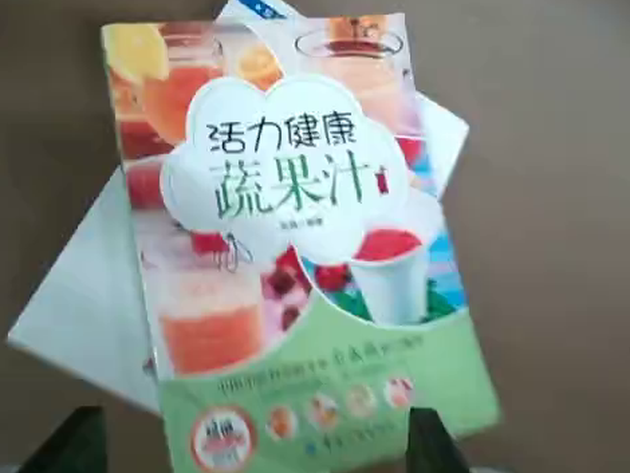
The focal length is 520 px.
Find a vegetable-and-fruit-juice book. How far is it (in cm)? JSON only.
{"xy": [308, 319], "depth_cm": 27.0}
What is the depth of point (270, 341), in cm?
26.2
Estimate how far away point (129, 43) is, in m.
0.277
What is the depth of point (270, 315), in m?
0.265
